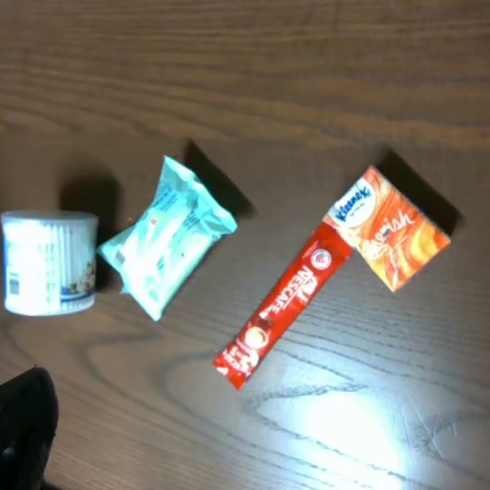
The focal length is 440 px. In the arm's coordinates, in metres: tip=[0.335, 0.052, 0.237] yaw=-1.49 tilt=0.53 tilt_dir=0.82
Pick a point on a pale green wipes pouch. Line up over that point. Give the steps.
Pale green wipes pouch: pixel (157, 251)
Where the gripper would land: (392, 282)
Offset right in the image ≈ -0.191 m
Offset up in the image ≈ 0.014 m
Image right, in the arm's axes = (cos(yaw), sin(yaw)) = (cos(-1.49), sin(-1.49)) = (0.081, -0.997)
Image up, in the arm's axes = (-sin(yaw), cos(yaw)) = (0.997, 0.081)
Move = offset right × image right + offset up × image up = -0.191 × (0.081, -0.997) + 0.014 × (0.997, 0.081) = (-0.002, 0.192) m
Target = tip + move = (0.335, 0.052) + (-0.002, 0.192) = (0.333, 0.244) m
Distance to move = √((-0.002)² + 0.192²) = 0.192 m
Already lined up (within 0.02 m)? 0.192 ≥ 0.02, so no
